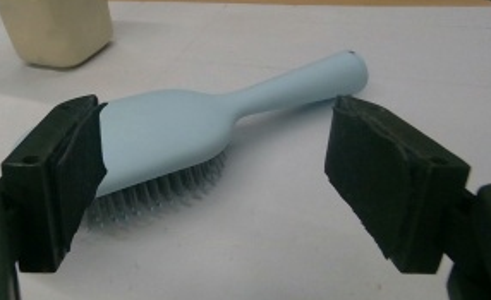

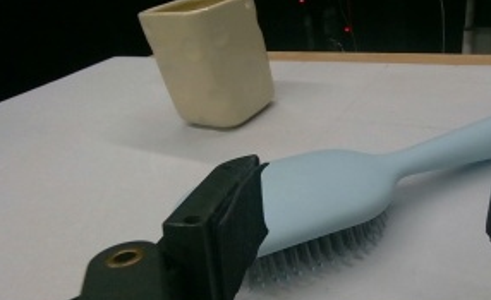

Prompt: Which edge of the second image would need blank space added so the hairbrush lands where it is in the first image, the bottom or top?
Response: Bottom.

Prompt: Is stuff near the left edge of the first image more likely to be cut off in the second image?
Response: No.

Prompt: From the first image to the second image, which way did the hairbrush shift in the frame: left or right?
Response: Right.

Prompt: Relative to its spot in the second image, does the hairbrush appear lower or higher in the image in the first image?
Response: Higher.

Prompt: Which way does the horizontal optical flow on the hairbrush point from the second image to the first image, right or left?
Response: Left.

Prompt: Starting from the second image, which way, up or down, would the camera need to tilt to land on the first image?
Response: Down.

